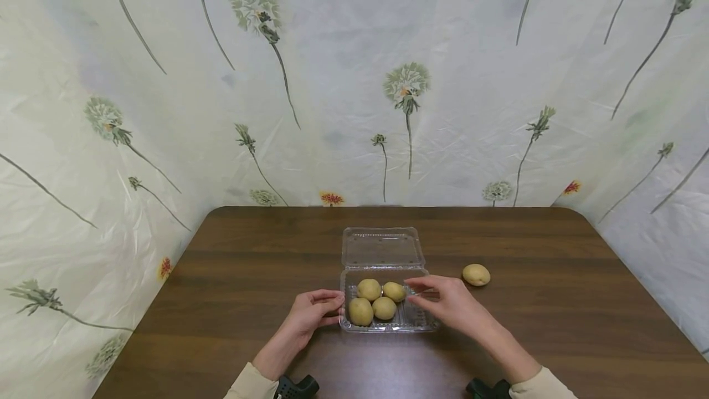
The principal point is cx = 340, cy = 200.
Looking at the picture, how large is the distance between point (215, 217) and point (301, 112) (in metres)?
0.42

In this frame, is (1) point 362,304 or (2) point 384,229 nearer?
(1) point 362,304

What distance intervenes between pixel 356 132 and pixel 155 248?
508mm

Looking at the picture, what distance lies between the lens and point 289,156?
0.65 metres

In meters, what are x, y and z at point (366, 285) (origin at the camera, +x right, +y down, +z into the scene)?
(0.051, 0.184, 0.531)

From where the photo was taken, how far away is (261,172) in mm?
675

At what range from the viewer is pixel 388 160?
65.5cm

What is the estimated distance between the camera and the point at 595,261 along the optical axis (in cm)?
59.1

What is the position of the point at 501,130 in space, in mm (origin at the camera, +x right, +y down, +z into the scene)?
(333, -160, 568)

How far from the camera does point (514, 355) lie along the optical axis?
35.7cm

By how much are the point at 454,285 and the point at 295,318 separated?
26.0 centimetres

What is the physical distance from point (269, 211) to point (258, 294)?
0.920 ft

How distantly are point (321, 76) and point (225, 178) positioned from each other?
0.37 meters

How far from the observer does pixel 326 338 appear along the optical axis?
50.1 cm

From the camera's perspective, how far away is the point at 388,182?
708mm

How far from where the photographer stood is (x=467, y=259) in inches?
24.51

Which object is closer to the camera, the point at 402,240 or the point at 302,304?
the point at 302,304

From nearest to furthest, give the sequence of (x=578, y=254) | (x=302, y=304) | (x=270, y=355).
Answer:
(x=270, y=355), (x=302, y=304), (x=578, y=254)

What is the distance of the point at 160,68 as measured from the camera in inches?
19.27

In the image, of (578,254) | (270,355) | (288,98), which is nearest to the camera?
(270,355)

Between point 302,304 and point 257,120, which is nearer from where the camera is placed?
point 302,304

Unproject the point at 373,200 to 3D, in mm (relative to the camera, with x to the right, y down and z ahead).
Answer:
(90, 1, 752)

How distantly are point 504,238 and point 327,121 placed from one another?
0.51m
